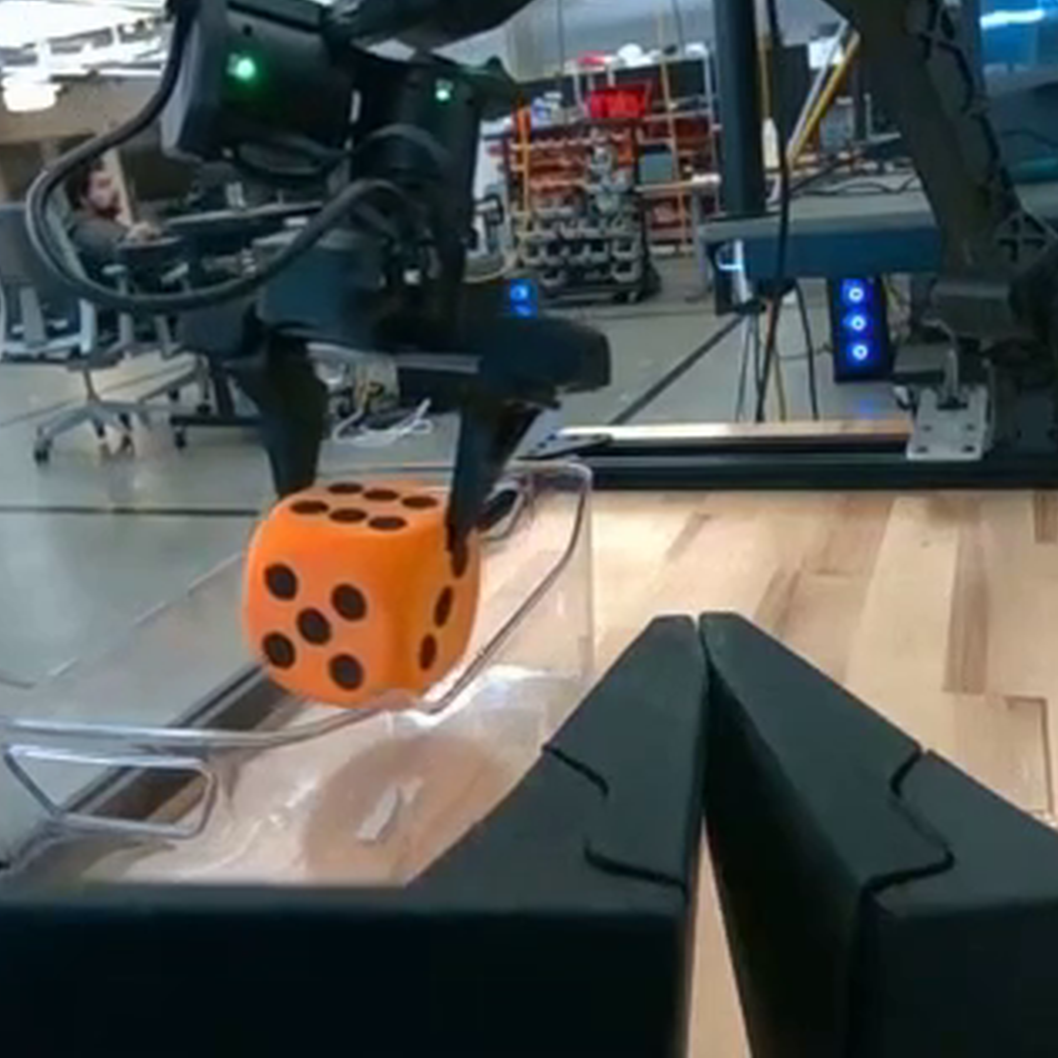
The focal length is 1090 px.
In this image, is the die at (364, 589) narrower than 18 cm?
yep
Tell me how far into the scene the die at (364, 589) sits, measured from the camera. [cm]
45.8
